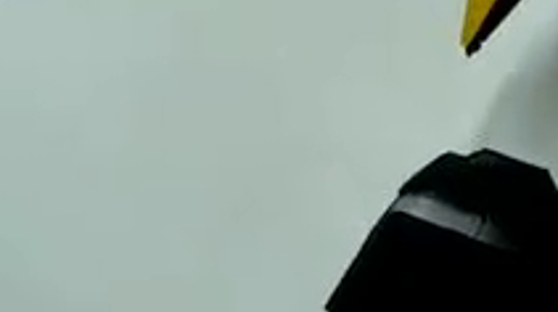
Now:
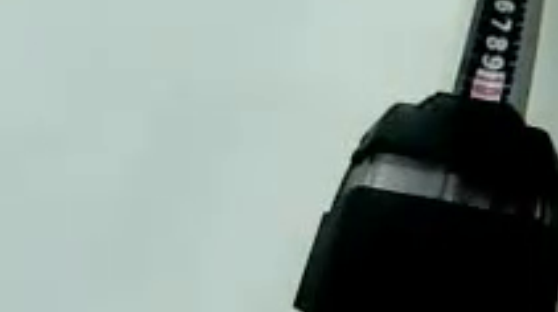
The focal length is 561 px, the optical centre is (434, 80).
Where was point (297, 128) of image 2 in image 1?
[370, 165]
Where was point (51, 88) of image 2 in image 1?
[148, 87]
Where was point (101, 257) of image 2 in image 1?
[165, 243]
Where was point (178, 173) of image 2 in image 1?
[253, 184]
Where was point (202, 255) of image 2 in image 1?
[259, 259]
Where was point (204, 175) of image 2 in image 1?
[277, 191]
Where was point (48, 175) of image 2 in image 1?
[130, 162]
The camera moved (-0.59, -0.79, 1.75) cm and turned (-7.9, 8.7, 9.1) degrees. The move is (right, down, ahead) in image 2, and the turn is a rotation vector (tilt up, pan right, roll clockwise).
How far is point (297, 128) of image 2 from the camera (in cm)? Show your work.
Match in image 1: (370, 165)
Lens distortion: small
Corrected for the turn = (370, 165) rotated by (7.9, -8.7, -9.1) degrees = (292, 104)
Parallax in y = 104 - 128 = -24 px
Pixels from centre = 104 - 80 = 24 px
Depth = (focal length * move down - pixels from centre * move ahead) / parallax = (561 * (-0.79) - 24 * 1.75) / (-24) = (-443.19 - 42) / (-24) = -485.19 / (-24) = 20.2 cm
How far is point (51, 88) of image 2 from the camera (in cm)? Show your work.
Match in image 1: (148, 87)
Lens distortion: too large to triangulate
Depth by eye ≈ 21.2 cm
